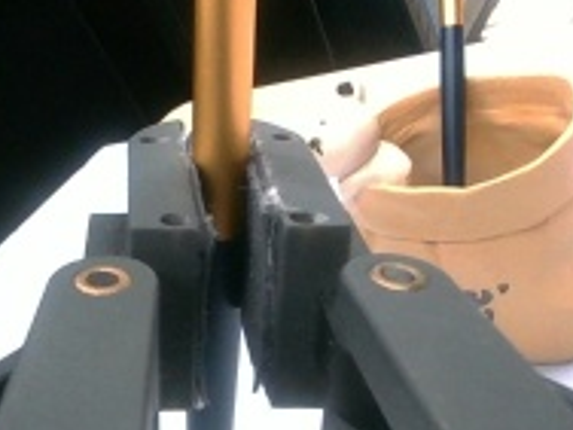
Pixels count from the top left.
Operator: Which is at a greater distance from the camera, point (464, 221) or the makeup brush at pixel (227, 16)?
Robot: point (464, 221)
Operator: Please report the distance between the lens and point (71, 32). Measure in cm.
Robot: about 131.6 cm
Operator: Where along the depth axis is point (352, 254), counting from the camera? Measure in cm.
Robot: about 8.5 cm
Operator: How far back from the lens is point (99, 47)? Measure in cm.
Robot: about 136.5 cm
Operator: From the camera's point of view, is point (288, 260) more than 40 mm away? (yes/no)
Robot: yes
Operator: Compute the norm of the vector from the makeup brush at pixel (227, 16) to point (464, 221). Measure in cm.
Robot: about 12.6 cm
